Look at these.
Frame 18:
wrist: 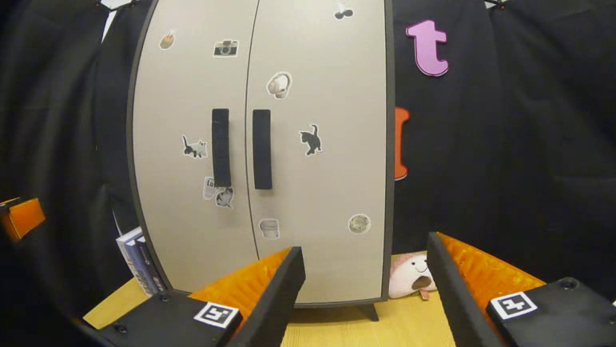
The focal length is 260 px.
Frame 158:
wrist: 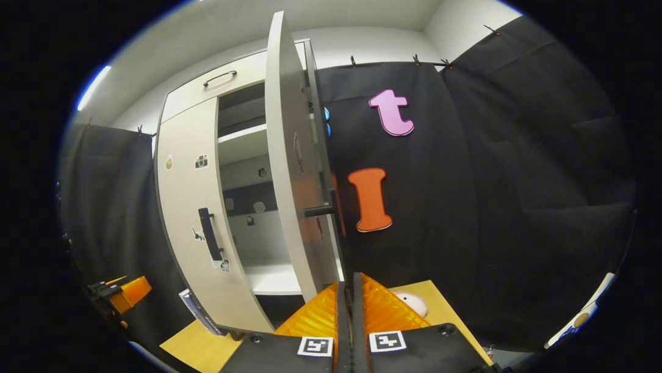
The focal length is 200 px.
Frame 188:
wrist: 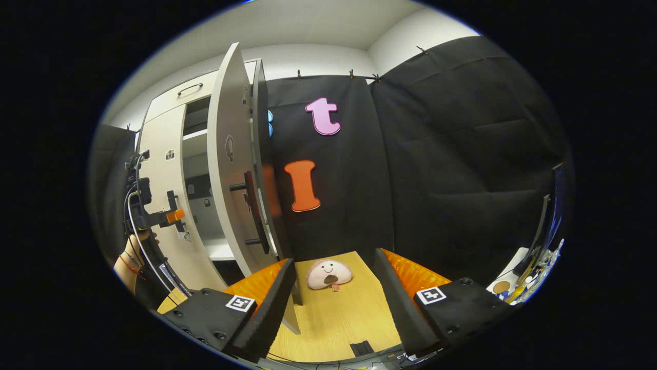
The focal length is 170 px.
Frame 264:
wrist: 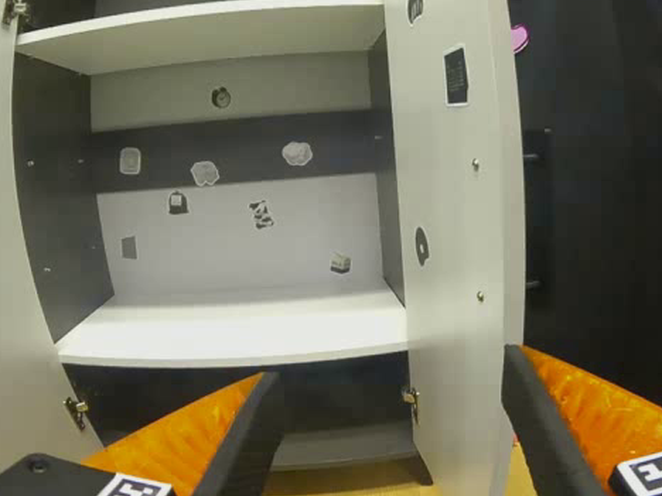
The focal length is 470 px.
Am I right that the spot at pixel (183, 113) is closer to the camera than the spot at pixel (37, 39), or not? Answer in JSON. {"value": false}
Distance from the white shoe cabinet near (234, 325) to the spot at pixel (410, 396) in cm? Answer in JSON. {"value_cm": 26.8}
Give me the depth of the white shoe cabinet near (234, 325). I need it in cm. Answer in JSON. {"value_cm": 63.7}
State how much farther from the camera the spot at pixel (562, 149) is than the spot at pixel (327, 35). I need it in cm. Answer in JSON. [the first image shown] {"value_cm": 14.0}
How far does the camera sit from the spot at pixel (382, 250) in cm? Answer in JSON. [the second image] {"value_cm": 85.6}
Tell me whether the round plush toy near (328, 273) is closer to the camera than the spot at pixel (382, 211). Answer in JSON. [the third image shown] {"value": true}
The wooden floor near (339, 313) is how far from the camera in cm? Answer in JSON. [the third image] {"value_cm": 47.3}
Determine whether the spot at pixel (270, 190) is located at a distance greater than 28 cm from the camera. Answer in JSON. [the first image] {"value": true}
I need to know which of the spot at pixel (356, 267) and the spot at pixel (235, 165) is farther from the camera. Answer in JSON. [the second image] {"value": "spot at pixel (356, 267)"}
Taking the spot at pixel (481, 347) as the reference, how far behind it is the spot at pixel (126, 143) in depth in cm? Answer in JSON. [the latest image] {"value_cm": 41.5}
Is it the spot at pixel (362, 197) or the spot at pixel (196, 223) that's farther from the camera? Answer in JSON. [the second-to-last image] {"value": "spot at pixel (362, 197)"}
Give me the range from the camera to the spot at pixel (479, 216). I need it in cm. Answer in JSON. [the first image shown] {"value_cm": 99.1}
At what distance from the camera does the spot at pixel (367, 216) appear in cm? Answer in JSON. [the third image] {"value_cm": 102.1}
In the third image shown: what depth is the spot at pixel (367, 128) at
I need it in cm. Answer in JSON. {"value_cm": 98.3}
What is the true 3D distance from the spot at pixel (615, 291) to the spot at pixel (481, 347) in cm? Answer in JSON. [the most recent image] {"value_cm": 98.7}
